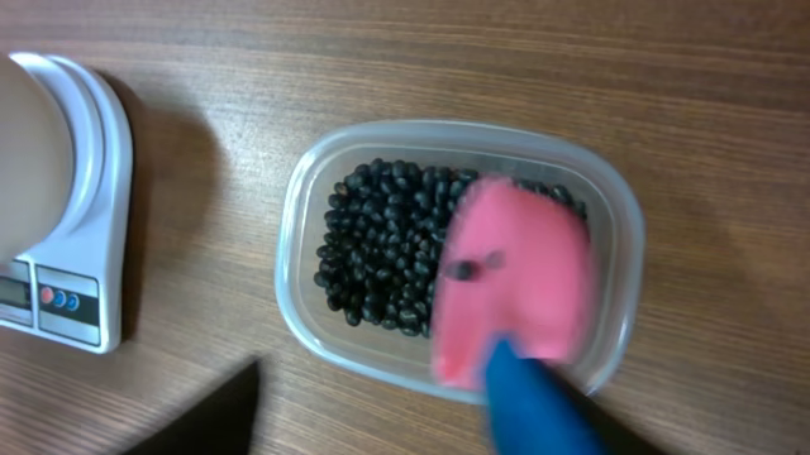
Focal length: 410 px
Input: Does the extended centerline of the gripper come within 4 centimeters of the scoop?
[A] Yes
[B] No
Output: B
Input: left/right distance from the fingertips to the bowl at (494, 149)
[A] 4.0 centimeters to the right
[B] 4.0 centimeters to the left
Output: A
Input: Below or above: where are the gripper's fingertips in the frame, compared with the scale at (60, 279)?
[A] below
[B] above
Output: A
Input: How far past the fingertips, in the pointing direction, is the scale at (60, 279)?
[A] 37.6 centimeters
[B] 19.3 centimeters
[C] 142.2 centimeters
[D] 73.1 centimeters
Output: B
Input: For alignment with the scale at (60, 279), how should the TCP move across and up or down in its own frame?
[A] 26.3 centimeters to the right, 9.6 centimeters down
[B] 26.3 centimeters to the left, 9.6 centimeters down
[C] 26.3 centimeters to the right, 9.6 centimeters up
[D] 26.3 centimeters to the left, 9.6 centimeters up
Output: B
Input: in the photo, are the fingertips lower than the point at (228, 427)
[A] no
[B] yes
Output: A
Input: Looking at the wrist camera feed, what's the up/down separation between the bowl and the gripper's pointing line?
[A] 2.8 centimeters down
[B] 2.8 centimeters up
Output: B
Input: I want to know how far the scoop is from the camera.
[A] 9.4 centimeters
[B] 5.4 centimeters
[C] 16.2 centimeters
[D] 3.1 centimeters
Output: C
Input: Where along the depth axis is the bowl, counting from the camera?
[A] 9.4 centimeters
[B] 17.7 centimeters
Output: B
